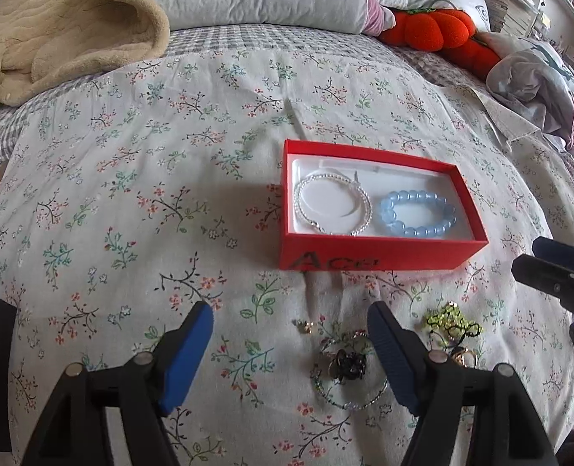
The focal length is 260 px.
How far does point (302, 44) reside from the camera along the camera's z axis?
408mm

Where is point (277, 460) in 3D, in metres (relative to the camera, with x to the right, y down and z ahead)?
(-0.007, 0.156, 0.127)

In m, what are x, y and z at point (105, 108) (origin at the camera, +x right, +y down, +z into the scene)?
(-0.297, -0.206, 0.314)

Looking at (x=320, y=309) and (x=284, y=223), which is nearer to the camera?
(x=284, y=223)

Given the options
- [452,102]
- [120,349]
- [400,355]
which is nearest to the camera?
[400,355]

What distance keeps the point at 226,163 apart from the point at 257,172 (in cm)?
3.3

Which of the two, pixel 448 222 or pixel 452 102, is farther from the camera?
pixel 452 102

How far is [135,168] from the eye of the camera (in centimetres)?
24.9

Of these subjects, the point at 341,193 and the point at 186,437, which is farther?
the point at 341,193

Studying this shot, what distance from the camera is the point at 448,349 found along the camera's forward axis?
178 mm

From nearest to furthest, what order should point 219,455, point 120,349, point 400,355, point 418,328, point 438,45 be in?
point 400,355 < point 219,455 < point 120,349 < point 418,328 < point 438,45

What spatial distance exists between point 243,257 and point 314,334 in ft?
0.278

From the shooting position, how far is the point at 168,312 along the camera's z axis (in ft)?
0.574

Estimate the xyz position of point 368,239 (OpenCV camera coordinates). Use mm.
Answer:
(53, 4, 164)

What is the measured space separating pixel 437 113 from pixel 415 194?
307mm

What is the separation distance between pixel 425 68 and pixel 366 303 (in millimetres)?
657

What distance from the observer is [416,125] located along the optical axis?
36.3cm

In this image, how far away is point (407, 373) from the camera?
0.068 meters

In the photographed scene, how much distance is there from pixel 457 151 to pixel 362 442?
1.284 ft

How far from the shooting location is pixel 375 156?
21.6 centimetres

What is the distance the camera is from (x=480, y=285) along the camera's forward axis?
212 millimetres

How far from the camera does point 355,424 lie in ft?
0.487

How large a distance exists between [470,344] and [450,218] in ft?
0.392
